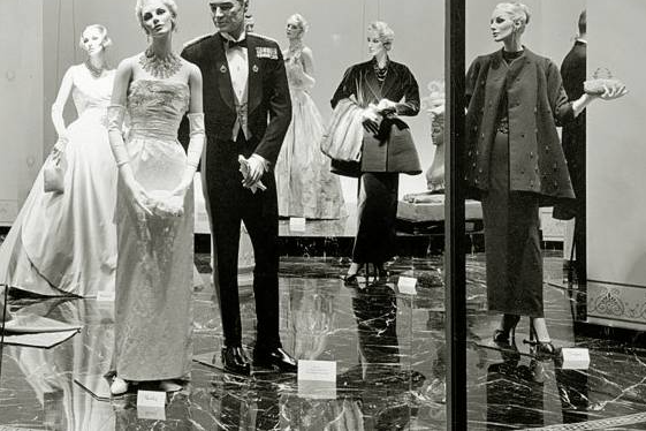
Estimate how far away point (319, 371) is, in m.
3.67
